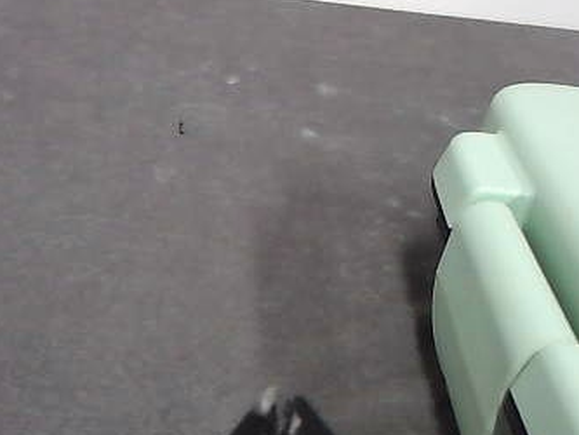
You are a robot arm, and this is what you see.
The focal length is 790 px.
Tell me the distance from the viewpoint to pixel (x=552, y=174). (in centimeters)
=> It's about 27.8 centimeters away.
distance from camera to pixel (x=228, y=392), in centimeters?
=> It's 28.3 centimeters away.
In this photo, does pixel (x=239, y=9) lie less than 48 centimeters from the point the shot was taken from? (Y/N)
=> N.
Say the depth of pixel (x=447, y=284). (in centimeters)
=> Somewhere near 28.2 centimeters.
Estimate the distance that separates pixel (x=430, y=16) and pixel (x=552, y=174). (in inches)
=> About 17.9 inches, straight-line.
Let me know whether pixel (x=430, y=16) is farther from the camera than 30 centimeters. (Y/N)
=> Y.
